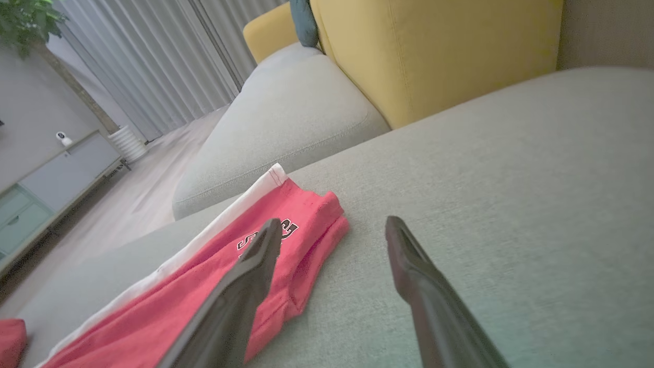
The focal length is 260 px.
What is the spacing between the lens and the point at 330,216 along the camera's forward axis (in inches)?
8.97

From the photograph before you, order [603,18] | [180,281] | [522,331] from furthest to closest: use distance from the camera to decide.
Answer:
[603,18]
[180,281]
[522,331]

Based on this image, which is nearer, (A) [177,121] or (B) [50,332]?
(B) [50,332]

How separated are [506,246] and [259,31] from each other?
9.161 feet

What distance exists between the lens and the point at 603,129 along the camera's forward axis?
225 millimetres

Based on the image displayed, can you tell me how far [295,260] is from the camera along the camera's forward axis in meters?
0.200

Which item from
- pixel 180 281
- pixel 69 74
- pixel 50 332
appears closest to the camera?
pixel 180 281

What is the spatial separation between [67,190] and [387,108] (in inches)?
105.21

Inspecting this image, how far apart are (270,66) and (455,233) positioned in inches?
69.61

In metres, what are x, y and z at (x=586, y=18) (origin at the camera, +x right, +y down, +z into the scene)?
(0.421, -0.270, 0.406)

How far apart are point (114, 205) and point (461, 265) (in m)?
2.543

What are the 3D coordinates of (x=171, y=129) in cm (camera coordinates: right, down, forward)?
(-214.9, -74.9, 363.4)

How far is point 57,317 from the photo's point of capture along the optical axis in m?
0.331

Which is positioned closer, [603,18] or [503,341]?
[503,341]

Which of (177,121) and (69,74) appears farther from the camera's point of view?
(177,121)

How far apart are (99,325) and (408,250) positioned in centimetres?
29.6

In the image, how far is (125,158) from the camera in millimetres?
2871

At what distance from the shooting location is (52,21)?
230.1 cm

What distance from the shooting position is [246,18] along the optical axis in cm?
312.0

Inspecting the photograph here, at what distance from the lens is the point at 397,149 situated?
334mm

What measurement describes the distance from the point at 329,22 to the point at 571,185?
1113mm

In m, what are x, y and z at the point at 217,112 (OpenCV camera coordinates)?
(-1.391, -0.904, 3.355)

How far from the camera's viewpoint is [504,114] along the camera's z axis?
30.5 centimetres
